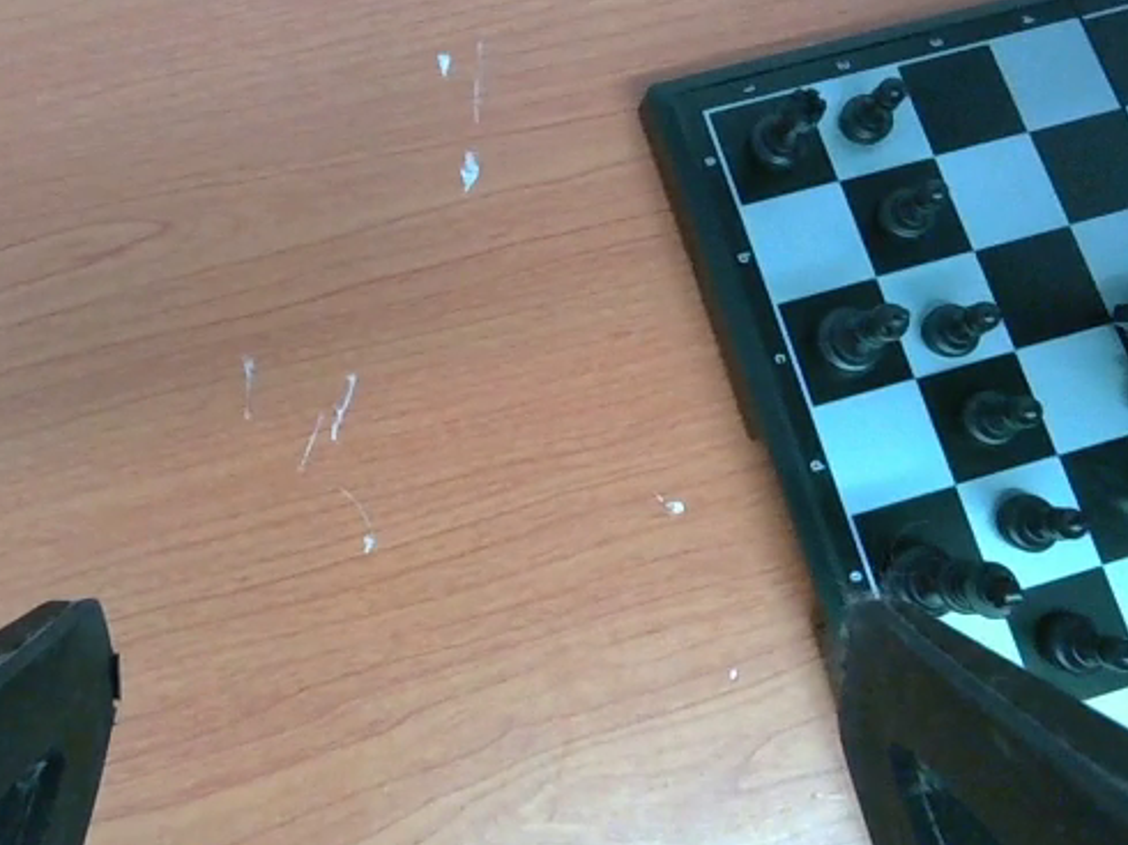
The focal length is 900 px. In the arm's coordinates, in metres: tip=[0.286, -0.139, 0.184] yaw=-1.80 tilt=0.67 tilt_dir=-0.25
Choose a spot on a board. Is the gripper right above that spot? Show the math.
Board: pixel (1060, 107)
Going straight down, the gripper lands at: (466, 590)
Offset right in the image: about 0.185 m
Offset up in the image: about 0.145 m
Image right, in the arm's axes = (cos(yaw), sin(yaw)) = (cos(-1.80), sin(-1.80)) = (-0.227, -0.974)
Image up, in the arm's axes = (-sin(yaw), cos(yaw)) = (0.974, -0.227)
Move = offset right * image right + offset up * image up = 0.185 * (-0.227, -0.974) + 0.145 * (0.974, -0.227) = (0.099, -0.213) m
Goal = tip + move = (0.286, -0.139) + (0.099, -0.213) = (0.385, -0.352) m
Distance to move = sqrt(0.099^2 + (-0.213)^2) = 0.235 m
Lined up (within 0.02 m)? 0.235 >= 0.02, so no
